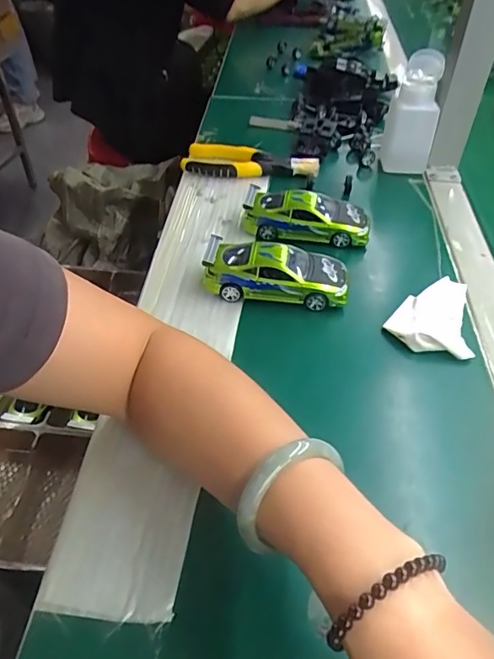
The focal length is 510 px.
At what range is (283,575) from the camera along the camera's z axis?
295 millimetres

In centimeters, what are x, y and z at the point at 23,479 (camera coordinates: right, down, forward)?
(-25.5, 17.1, 57.8)

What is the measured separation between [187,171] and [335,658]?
1.743ft

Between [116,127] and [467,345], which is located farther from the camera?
[116,127]

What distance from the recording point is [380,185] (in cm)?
65.6

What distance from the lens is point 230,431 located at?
27.7 cm

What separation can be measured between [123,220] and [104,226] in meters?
0.04

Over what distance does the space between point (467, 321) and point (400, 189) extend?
0.821 feet

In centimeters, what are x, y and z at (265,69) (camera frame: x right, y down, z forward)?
(3.5, -48.4, 94.7)

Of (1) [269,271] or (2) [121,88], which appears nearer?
(1) [269,271]

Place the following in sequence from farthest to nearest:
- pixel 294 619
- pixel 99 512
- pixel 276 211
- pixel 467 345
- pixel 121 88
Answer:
1. pixel 121 88
2. pixel 276 211
3. pixel 467 345
4. pixel 99 512
5. pixel 294 619

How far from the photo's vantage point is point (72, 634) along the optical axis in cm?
27.9

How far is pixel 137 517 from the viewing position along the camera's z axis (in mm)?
320

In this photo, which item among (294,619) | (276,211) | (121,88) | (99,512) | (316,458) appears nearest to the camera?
(316,458)

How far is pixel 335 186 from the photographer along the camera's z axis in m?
0.62

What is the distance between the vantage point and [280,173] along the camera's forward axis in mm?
644

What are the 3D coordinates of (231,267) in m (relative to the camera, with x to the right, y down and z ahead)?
(-0.014, -0.055, 0.448)

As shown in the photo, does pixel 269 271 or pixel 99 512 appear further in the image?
pixel 269 271

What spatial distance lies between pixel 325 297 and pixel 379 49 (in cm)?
75.9

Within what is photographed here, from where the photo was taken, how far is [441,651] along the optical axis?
0.600ft

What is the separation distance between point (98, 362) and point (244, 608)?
16.6 centimetres

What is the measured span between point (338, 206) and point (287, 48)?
59.0 cm

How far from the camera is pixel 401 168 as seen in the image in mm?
658
